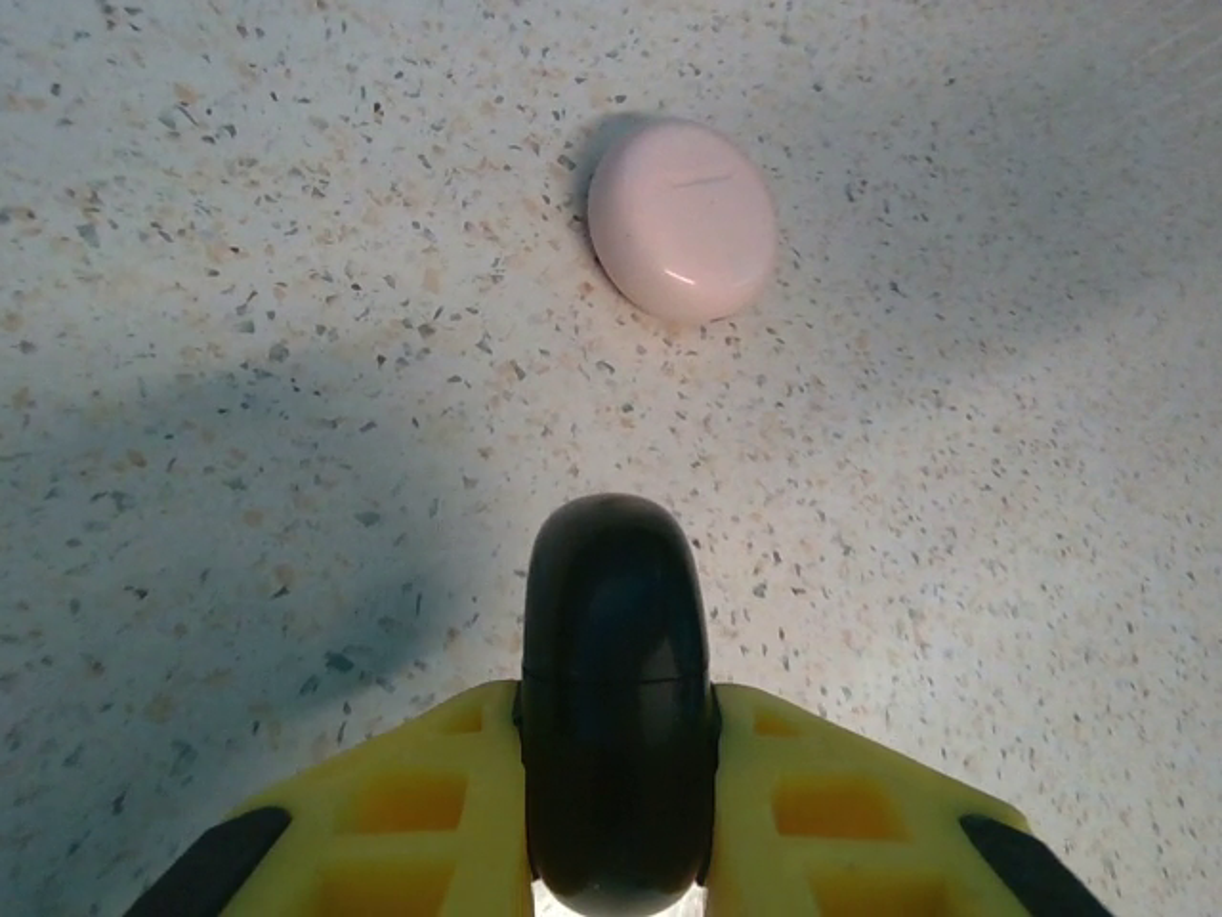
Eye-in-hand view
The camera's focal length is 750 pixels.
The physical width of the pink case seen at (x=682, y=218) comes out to 0.046 m.
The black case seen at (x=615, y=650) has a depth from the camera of 0.076 m.
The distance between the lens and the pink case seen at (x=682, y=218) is 0.168 m.
